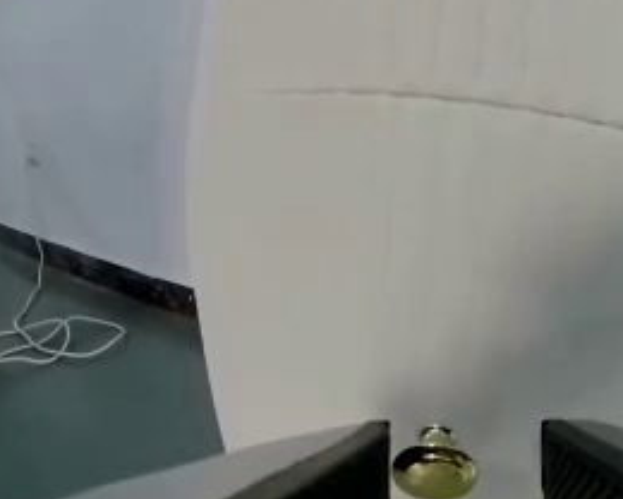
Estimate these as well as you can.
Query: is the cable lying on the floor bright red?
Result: no, it's white
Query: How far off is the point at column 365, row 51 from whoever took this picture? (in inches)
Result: 4.0
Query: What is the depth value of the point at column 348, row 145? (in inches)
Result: 4.2
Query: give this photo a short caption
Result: gripper reaching for a shiny knob
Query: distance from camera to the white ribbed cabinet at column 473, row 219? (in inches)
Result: 3.8
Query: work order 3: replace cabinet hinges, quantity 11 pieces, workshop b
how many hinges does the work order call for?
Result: it calls for 11 pieces.
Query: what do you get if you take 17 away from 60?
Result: 43
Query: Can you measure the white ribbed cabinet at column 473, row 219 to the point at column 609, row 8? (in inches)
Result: 3.2
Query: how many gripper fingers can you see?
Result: two
